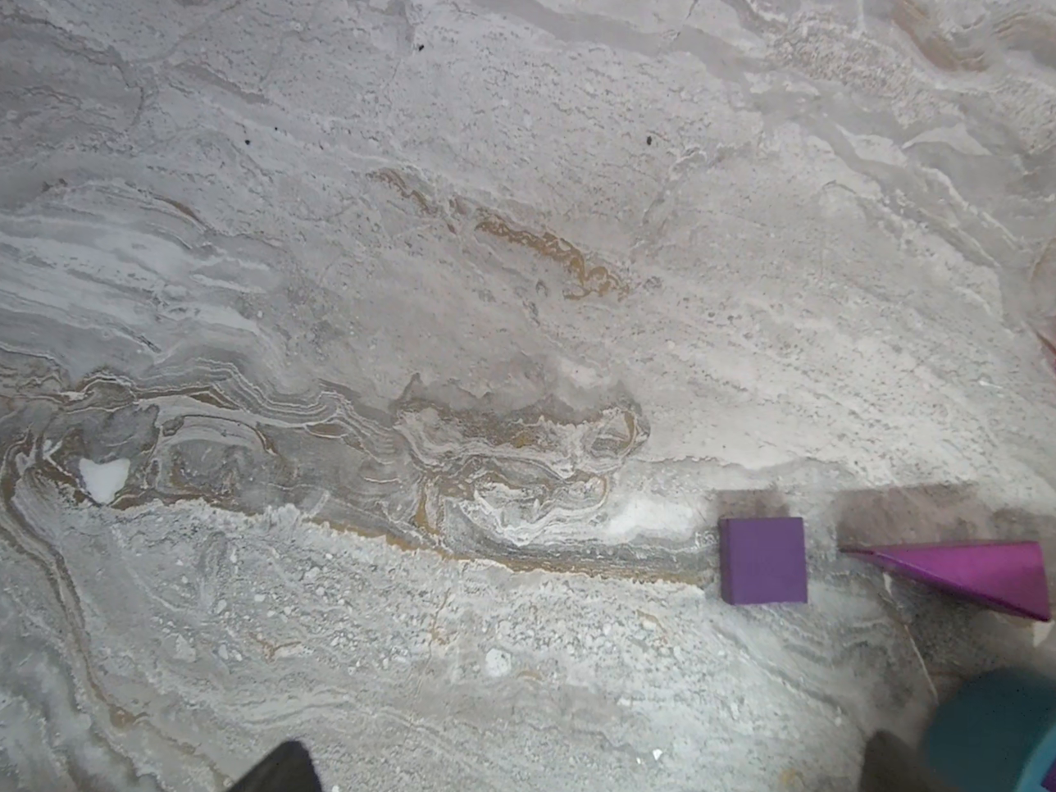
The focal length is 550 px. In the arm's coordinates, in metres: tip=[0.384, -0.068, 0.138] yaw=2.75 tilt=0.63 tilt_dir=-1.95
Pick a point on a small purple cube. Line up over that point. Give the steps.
Small purple cube: pixel (762, 572)
Going straight down, the gripper lands at: (590, 639)
Error right in the image ~ 0.064 m
Error up in the image ~ 0.024 m
Image right, in the arm's axes = (cos(yaw), sin(yaw)) = (cos(2.75), sin(2.75)) = (-0.924, 0.382)
Image up, in the arm's axes = (-sin(yaw), cos(yaw)) = (-0.382, -0.924)
Move = error right * image right + error up * image up = 0.064 * (-0.924, 0.382) + 0.024 * (-0.382, -0.924) = (-0.068, 0.002) m
New position = tip + move = (0.384, -0.068) + (-0.068, 0.002) = (0.316, -0.066) m
Distance to move = sqrt((-0.068)**2 + 0.002**2) = 0.068 m
Lined up before moving (within 0.02 m)? 0.068 >= 0.02, so no
